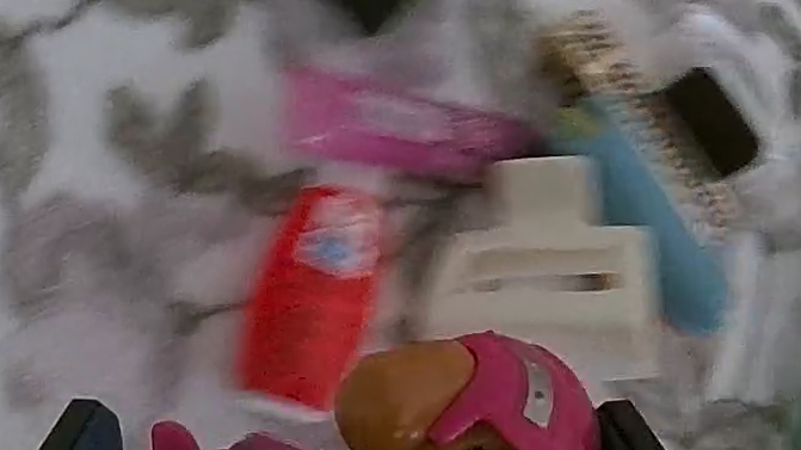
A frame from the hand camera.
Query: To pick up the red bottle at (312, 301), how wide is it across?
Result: 1 in
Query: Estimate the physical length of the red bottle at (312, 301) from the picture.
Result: 2 in
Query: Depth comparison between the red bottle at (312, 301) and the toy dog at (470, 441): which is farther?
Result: the red bottle
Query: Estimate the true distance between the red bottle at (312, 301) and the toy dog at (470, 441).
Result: 3 in
